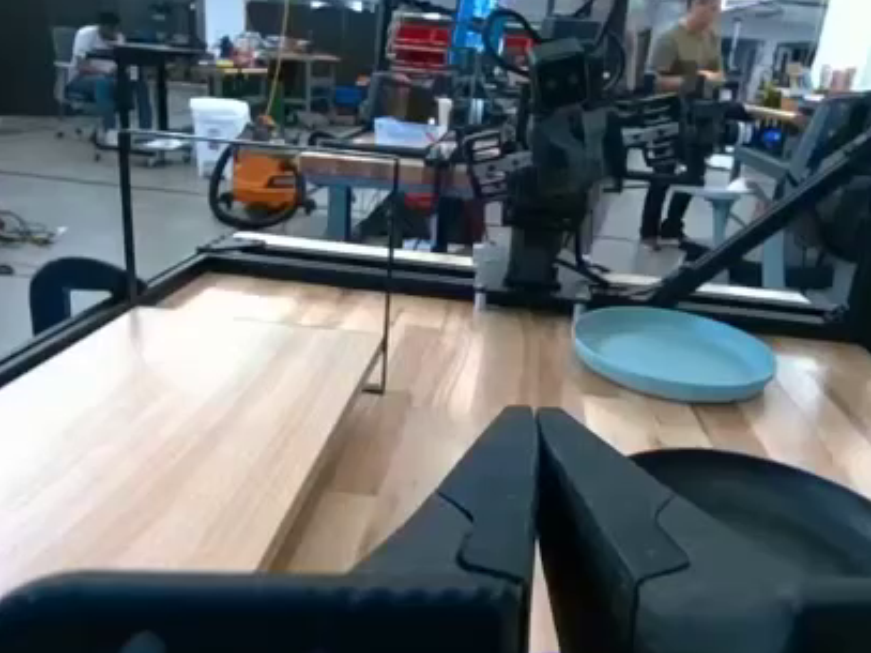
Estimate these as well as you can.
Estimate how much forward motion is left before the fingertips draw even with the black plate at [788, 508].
10.2 inches

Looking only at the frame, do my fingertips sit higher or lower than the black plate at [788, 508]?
higher

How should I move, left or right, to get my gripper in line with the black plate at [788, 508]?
right

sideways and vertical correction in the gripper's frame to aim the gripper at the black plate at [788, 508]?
7.0 inches to the right; 7.8 inches down

